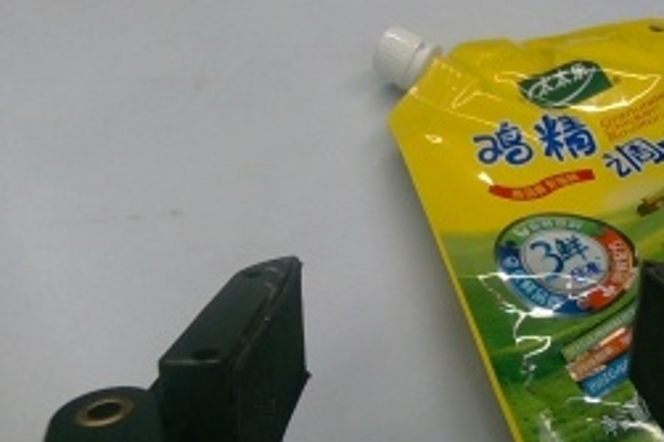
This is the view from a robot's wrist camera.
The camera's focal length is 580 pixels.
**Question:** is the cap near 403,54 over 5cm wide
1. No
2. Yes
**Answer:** 1.

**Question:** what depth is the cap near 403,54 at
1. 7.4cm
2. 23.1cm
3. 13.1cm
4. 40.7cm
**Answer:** 2.

